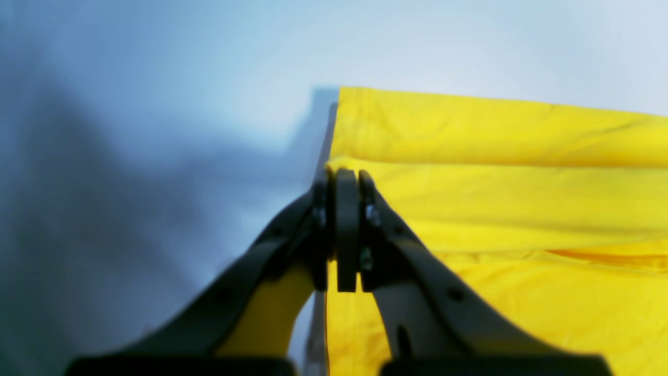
Along the viewing direction, how far away is the spot at (x=158, y=342) (mm)?
Answer:
50 millimeters from the camera.
please estimate depth for the spot at (x=438, y=74)
Report lengths in mm.
Answer:
Estimated at 201 millimeters.
Which of the spot at (x=433, y=137) and the spot at (x=246, y=241) is at the greater distance from the camera?
Answer:
It's the spot at (x=246, y=241).
Estimate the real-world distance between the spot at (x=246, y=241) and the spot at (x=433, y=137). Report lengths in mm.
Answer:
approx 158 millimeters
Is the gap between the camera and the spot at (x=78, y=337) smaller than 120 millimeters? Write 1 for yes and 0 for no.
Answer:
0
